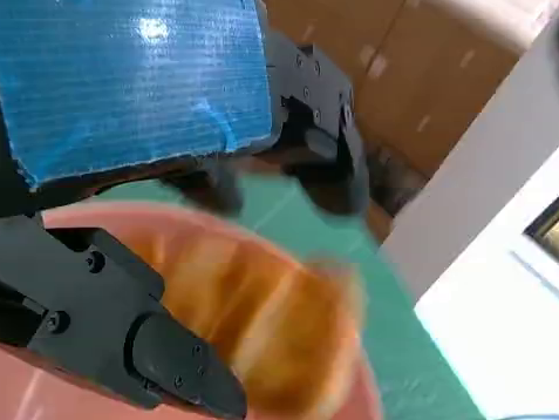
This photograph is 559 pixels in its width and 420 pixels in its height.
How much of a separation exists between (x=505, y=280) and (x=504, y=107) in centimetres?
42.6

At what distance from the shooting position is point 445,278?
1.002 meters

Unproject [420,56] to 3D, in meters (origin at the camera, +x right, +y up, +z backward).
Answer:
(0.503, 0.546, -1.662)

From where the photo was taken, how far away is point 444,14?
158.7 cm

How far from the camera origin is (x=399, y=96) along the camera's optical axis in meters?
1.746

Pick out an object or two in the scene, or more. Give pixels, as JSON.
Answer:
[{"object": "bread", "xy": [258, 324]}]

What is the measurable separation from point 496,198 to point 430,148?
0.876 metres

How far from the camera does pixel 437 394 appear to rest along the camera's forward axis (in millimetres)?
358

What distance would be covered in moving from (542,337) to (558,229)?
0.798ft

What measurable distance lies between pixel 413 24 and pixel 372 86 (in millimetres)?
259

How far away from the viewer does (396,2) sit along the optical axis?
168.3 centimetres

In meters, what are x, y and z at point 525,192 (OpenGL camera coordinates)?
(0.461, 0.032, -0.859)

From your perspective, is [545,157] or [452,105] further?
[452,105]

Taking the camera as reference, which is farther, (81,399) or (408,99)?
(408,99)

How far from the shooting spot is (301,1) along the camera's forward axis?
6.265 ft

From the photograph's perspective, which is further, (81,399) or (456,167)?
(456,167)

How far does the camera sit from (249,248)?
0.267 metres

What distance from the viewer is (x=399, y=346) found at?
15.16 inches
